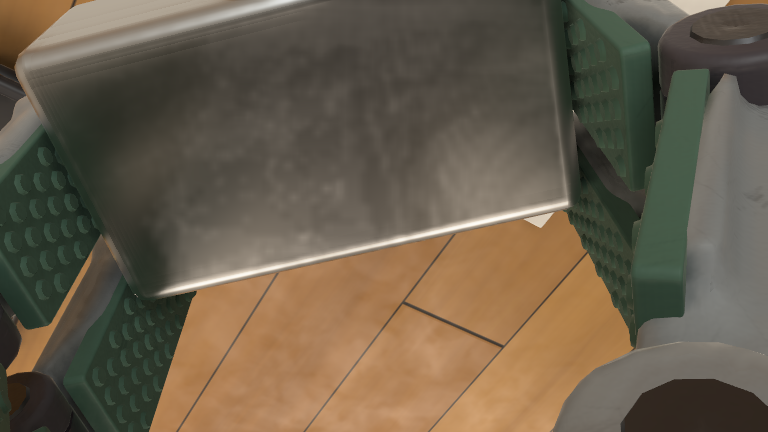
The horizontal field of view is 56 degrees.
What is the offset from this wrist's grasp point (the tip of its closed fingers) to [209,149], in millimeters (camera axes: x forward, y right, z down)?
(-19, -19, -3)

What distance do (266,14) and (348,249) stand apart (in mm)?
40

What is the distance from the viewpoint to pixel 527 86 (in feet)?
0.348

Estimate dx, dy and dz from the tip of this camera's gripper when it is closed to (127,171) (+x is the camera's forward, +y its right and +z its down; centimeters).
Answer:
(-1.8, -3.2, 0.0)

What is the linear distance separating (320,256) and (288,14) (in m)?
0.040

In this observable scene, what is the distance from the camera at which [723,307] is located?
52 mm

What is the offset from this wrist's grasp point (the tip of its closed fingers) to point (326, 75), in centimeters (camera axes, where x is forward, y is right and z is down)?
(-2.5, -0.1, -1.3)

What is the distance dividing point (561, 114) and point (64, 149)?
74 mm

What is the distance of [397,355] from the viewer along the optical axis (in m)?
0.490

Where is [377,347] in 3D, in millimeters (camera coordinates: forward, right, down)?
(485, -4, 88)

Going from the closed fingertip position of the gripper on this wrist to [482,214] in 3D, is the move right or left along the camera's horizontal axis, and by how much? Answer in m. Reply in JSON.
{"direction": "right", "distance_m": 0.023}

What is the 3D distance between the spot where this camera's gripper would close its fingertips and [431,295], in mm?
342

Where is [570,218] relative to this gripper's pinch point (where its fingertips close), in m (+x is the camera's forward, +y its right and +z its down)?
(0.010, 0.043, 0.008)

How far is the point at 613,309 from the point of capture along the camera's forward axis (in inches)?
18.76

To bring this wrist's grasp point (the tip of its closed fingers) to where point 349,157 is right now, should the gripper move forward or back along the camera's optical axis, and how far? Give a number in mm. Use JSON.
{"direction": "back", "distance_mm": 18}

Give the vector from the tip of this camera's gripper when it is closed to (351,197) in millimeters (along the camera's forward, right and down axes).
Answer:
(-14, 2, 4)

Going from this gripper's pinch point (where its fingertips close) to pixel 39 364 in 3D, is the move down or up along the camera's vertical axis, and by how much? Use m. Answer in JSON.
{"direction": "down", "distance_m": 0.030}

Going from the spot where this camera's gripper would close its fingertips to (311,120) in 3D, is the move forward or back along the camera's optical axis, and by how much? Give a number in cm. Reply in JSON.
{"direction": "back", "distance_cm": 2.1}

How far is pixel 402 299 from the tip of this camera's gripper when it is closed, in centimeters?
34.2

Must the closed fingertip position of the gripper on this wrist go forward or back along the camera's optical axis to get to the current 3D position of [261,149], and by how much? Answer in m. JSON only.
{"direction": "back", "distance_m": 0.019}
